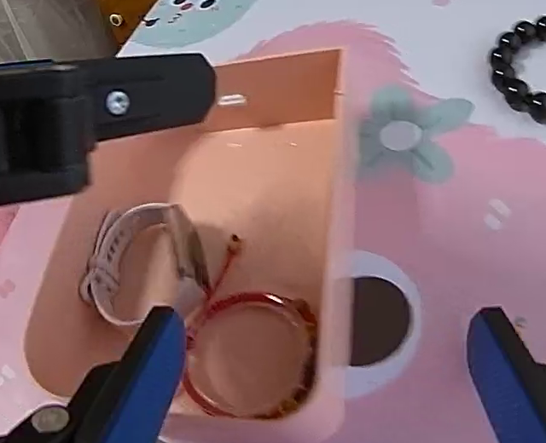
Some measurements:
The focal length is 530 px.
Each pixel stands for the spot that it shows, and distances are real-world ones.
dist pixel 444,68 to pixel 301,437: 22.0 cm
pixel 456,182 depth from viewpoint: 23.9 cm
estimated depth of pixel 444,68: 28.6 cm
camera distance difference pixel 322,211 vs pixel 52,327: 3.5 cm
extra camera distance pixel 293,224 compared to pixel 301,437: 7.5 cm
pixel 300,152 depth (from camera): 27.6 cm
